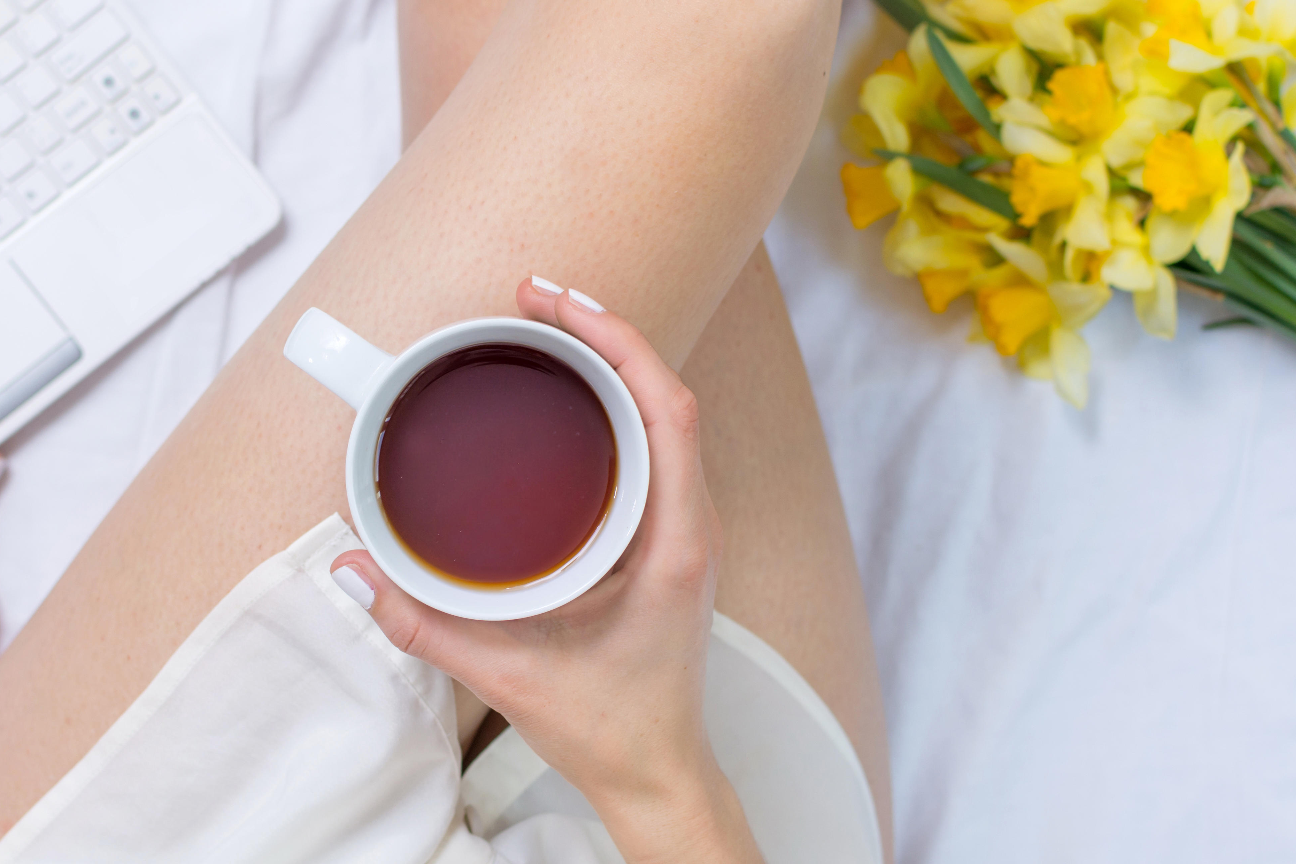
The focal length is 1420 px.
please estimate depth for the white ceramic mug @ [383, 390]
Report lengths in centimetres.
I'd estimate 39.6 cm.
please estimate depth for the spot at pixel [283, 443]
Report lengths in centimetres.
I'd estimate 47.0 cm.
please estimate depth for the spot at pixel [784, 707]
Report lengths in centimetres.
I'd estimate 55.3 cm.
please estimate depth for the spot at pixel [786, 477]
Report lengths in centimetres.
I'd estimate 57.3 cm.
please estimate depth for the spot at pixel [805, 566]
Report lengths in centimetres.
I'd estimate 56.7 cm.
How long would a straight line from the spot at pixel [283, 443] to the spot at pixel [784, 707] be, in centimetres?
22.4 cm
